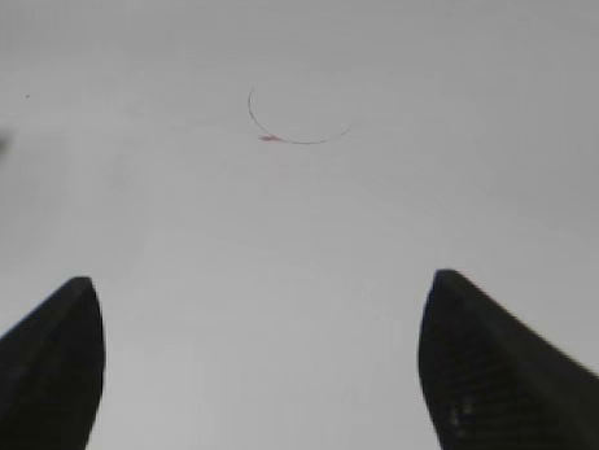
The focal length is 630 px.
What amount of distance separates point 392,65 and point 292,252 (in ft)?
0.59

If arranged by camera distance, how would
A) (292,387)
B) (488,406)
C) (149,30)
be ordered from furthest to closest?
(149,30) > (292,387) > (488,406)

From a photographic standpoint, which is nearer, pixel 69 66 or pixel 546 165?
pixel 546 165

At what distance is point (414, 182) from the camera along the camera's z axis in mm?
407

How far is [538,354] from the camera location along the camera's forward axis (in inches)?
3.61

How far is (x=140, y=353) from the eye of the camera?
34.2 centimetres

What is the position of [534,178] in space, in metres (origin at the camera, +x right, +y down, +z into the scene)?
(0.148, -0.030, 0.408)

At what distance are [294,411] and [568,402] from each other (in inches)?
10.14

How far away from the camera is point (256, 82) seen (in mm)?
462

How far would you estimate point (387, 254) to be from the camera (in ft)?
1.24

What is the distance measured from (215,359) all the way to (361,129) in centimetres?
18.7

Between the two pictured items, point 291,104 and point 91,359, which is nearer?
point 91,359

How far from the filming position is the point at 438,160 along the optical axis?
0.42 metres

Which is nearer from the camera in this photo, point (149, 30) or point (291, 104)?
point (291, 104)

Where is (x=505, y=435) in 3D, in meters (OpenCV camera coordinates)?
(0.028, 0.028, 0.090)

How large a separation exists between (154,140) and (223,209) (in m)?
0.08

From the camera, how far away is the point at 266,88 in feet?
1.50

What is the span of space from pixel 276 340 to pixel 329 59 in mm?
230

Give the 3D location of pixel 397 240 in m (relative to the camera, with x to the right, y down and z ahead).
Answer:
(0.058, 0.009, 0.382)

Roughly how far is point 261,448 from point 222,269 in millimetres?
103

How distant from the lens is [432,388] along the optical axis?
118mm

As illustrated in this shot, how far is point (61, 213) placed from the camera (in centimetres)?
39.4

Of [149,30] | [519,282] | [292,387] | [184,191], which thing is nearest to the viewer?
[292,387]
